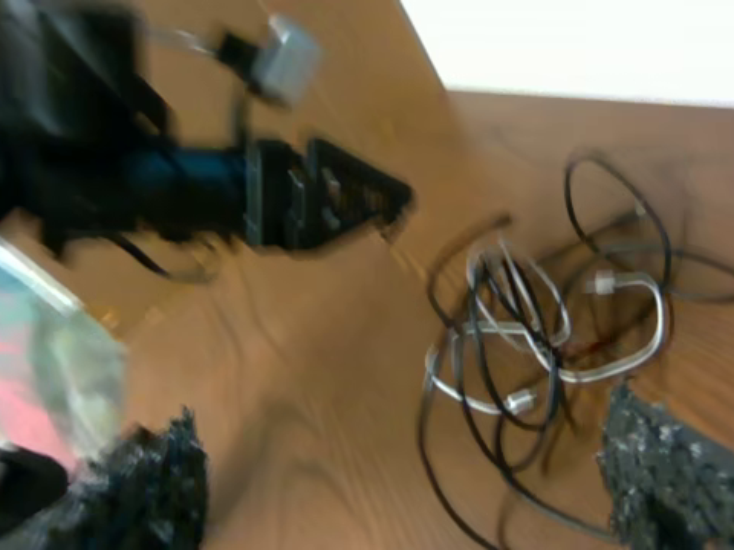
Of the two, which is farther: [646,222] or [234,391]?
[234,391]

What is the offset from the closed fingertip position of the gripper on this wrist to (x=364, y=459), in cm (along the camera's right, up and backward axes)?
(-0.5, -12.4, -33.2)

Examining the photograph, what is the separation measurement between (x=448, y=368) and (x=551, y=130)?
37.8 cm

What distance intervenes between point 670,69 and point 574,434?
0.419 m

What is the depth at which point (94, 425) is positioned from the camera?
3.318 ft

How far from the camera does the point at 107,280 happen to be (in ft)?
3.061

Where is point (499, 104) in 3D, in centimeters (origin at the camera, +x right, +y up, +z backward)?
(21.2, 27.3, -78.4)

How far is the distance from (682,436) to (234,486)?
0.496 meters

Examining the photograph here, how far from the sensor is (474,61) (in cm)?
83.1

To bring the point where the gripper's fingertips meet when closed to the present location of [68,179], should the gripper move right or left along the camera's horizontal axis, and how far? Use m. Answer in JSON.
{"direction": "left", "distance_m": 0.153}

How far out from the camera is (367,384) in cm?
49.1

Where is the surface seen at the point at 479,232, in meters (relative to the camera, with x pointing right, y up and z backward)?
(0.130, 0.048, -0.568)

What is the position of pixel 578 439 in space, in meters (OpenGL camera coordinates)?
(0.146, -0.113, -0.334)

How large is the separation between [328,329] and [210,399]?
18.2 centimetres

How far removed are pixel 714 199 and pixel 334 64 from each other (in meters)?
0.704

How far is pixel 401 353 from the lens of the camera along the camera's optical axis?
496mm

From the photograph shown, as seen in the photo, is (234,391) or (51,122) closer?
(51,122)

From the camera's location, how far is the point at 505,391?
0.395 m

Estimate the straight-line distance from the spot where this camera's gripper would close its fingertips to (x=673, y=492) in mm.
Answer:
48

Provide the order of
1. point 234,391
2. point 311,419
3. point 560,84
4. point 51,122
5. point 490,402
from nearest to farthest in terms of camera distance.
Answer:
point 51,122, point 490,402, point 311,419, point 234,391, point 560,84

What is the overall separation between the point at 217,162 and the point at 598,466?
251mm

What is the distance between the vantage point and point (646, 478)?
0.070 m

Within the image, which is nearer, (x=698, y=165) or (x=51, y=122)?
(x=51, y=122)

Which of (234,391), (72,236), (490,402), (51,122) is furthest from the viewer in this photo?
(234,391)

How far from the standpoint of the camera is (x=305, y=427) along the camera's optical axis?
1.638 ft

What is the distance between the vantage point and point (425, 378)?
455 mm

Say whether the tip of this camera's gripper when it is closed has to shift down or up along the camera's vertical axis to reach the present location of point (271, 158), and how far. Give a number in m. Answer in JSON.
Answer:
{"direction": "up", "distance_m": 0.096}
